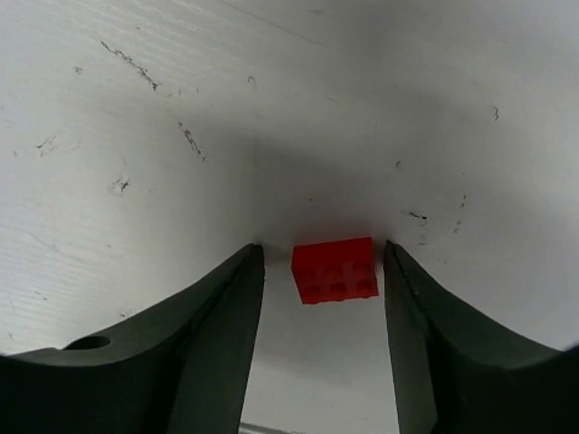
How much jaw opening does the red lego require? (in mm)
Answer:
23 mm.
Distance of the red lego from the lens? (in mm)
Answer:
142 mm.
